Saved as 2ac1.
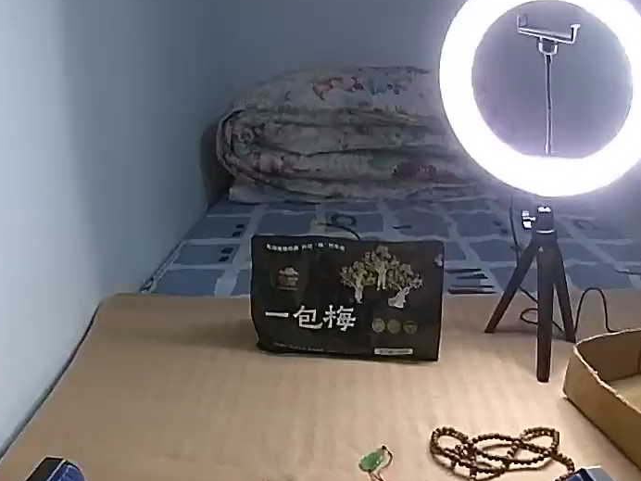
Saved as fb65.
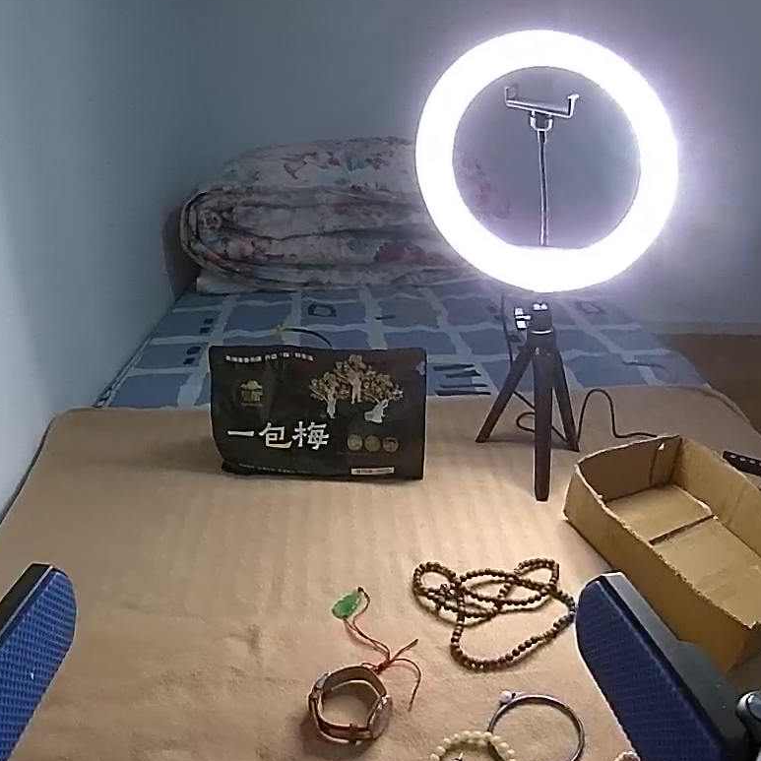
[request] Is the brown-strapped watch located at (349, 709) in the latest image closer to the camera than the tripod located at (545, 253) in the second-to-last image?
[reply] yes
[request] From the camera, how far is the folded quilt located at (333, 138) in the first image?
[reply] 1.357m
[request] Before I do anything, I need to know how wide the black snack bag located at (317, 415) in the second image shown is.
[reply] 0.146m
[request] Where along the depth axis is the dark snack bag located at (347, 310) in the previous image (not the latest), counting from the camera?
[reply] 0.695m
